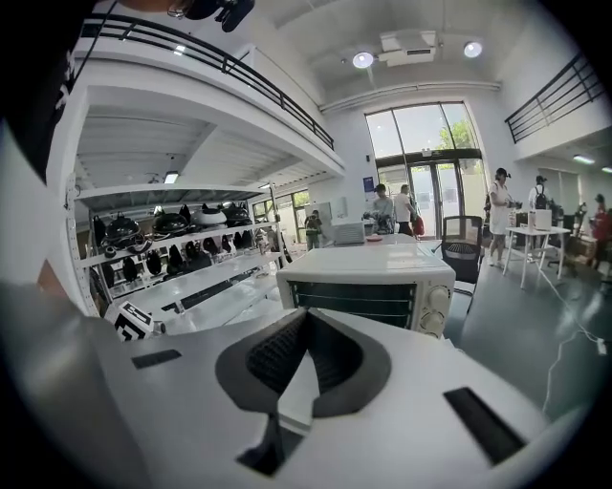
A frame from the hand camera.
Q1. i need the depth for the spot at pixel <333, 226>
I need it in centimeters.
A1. roughly 191.3cm

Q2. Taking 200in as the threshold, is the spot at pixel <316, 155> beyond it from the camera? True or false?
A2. false

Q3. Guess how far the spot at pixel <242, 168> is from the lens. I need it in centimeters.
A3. roughly 320.0cm

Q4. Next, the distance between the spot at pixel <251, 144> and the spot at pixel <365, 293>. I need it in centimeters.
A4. roughly 297.7cm

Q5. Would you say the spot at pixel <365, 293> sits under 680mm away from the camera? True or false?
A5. true

